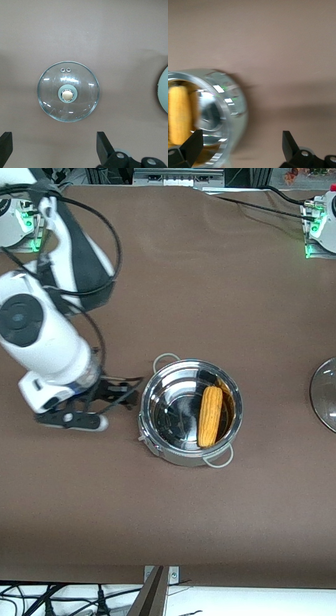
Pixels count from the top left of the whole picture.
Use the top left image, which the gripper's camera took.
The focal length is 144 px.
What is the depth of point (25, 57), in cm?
51.2
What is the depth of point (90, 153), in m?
0.559
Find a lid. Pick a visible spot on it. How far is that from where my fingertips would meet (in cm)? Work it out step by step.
Where the fingertips would meet: at (55, 135), depth ≈ 16.4 cm
Lid: at (68, 91), depth ≈ 50.4 cm
Ahead = object depth - fingertip depth = 50.4 - 16.4 = 34.0 cm
Right of the fingertips ≈ 2.6 cm
Down from the fingertips ≈ -2.4 cm
Straight-line distance = √(ahead² + right² + down²) = √(34.0² + 2.6² + (-2.4)²) = 34.2 cm
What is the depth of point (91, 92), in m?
0.526
